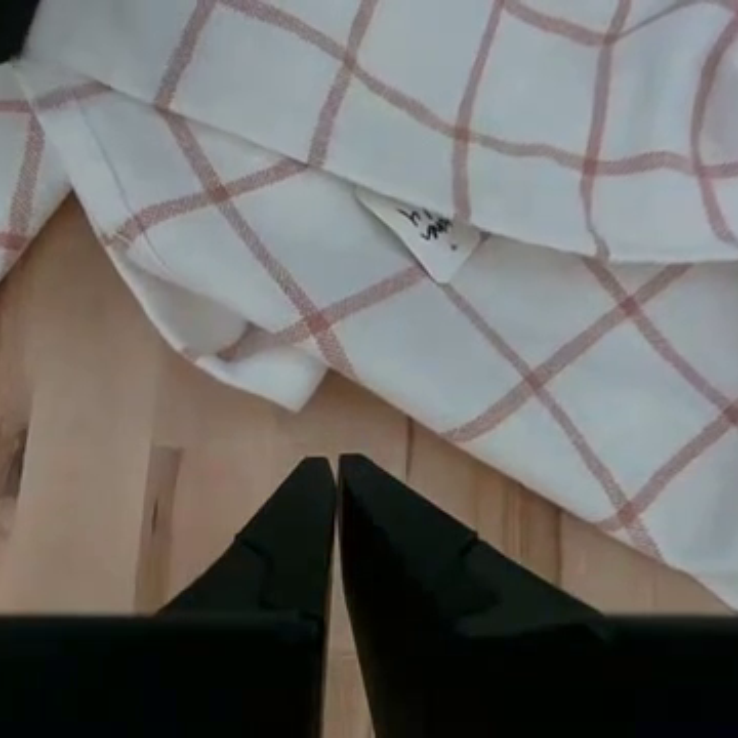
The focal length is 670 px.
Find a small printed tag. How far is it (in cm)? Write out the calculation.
Location: (441, 238)
Edge pixels: (378, 193), (465, 262)
Size in pixels = sqrt((465 - 378)^2 + (262 - 193)^2) = 111 px
Physical size ≈ 4.4 cm
Distance from the camera = focal length * physical size / size in pixels = 670 * 4.4 / 111 = 26.6 cm
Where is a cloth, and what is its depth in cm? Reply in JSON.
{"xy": [665, 351], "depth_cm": 26.2}
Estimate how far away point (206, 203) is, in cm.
22.4
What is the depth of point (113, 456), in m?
0.242
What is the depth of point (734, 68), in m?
0.268
